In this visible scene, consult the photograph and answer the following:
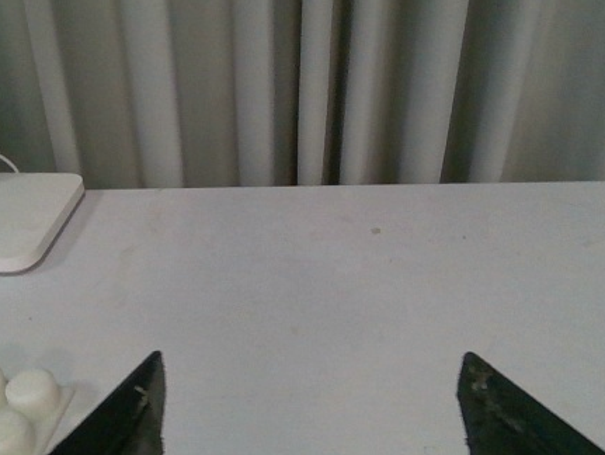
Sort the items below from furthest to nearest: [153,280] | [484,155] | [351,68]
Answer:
[484,155] > [351,68] > [153,280]

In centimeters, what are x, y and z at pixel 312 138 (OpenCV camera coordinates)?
(0.9, -9.1, 57.6)

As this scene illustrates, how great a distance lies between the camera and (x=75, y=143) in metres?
0.564

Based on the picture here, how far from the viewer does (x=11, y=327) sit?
36.2 cm

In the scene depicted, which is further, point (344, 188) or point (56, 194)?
point (344, 188)

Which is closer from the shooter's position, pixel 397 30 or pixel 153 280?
pixel 153 280

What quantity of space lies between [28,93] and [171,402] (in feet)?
1.325

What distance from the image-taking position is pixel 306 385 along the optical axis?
1.087ft

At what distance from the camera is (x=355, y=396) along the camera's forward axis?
326mm

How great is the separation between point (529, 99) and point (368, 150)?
0.556 feet

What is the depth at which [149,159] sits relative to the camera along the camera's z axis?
1.906ft

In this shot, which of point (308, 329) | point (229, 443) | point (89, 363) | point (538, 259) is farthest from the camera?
point (538, 259)

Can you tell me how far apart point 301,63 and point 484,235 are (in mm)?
235

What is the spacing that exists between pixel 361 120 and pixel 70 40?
0.966 ft

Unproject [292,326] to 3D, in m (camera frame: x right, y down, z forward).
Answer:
(-0.007, 0.067, 0.377)

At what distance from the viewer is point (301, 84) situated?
0.556m

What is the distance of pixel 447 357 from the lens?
1.176 ft

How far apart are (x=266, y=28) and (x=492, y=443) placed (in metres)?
0.487

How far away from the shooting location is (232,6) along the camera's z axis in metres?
0.526

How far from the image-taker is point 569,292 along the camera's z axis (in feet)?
1.396

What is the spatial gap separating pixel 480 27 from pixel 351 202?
20.9cm

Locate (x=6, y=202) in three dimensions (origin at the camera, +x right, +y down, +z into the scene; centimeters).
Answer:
(-26.4, -2.2, 47.7)

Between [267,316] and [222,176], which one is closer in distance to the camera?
[267,316]
